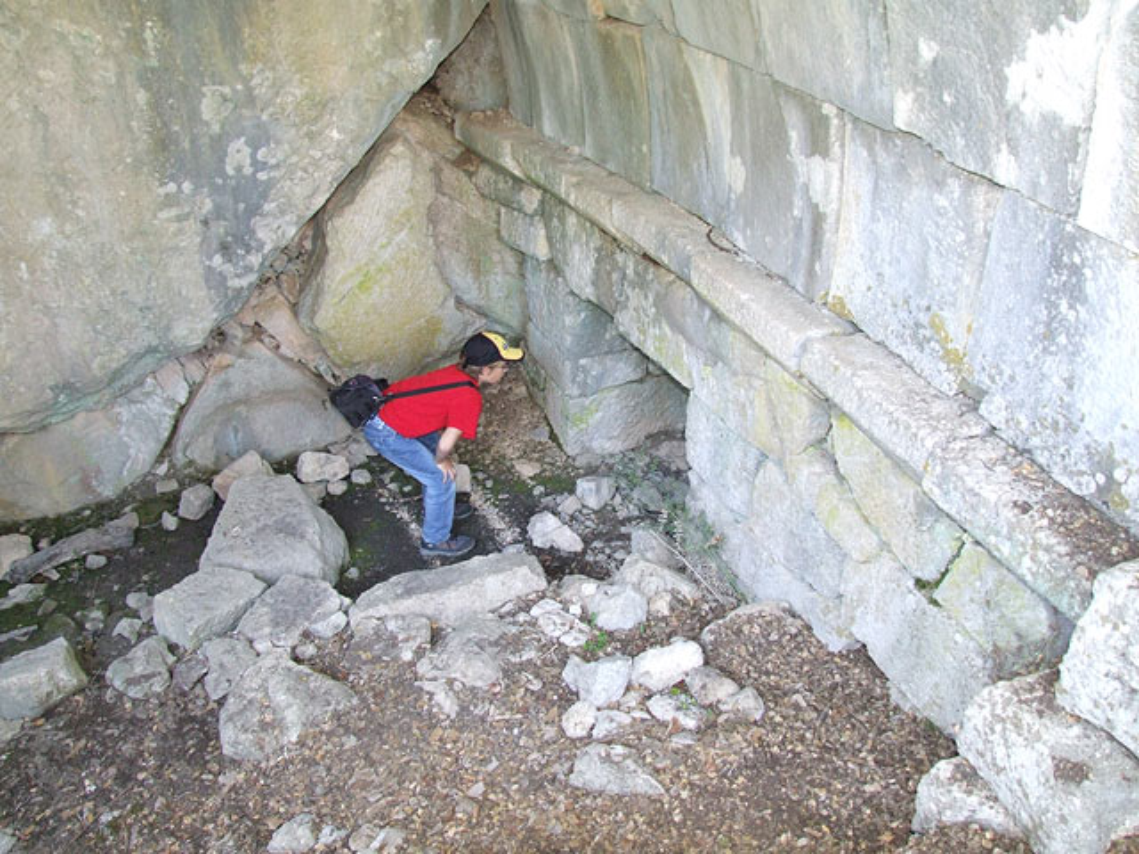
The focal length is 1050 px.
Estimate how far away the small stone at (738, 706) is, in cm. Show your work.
Edges: (718, 705), (764, 705)
Real size ≈ 13.9 cm
Size in pixels = 764 - 718 = 46 px
Distance = focal length × real size / size in pixels = 1050 × 13.9 / 46 = 317.3 cm
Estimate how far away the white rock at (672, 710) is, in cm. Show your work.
Edges: (646, 701), (705, 719)
Real size ≈ 18.6 cm
Size in pixels = √((705 - 646)² + (719 - 701)²) = 62 px
Distance = focal length × real size / size in pixels = 1050 × 18.6 / 62 = 315.0 cm
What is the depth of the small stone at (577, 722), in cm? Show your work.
Edges: (580, 700), (580, 739)
Real size ≈ 11.8 cm
Size in pixels = 739 - 700 = 39 px
Distance = focal length × real size / size in pixels = 1050 × 11.8 / 39 = 317.7 cm
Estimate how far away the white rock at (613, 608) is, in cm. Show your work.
Edges: (586, 608), (648, 608)
Real size ≈ 21.6 cm
Size in pixels = 648 - 586 = 62 px
Distance = focal length × real size / size in pixels = 1050 × 21.6 / 62 = 365.8 cm
